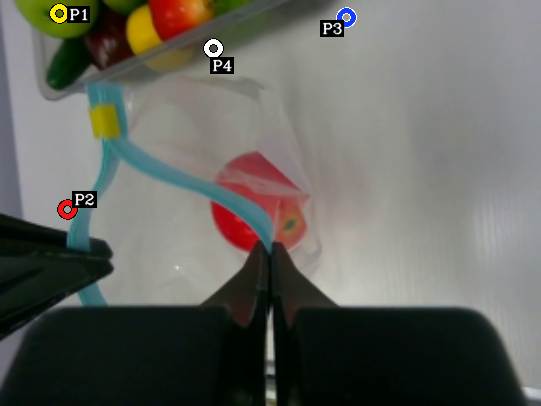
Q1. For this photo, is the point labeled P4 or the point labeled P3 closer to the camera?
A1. the point labeled P3

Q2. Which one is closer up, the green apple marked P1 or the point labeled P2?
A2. the green apple marked P1

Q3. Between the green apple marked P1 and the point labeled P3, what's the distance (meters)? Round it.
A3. around 0.30 m

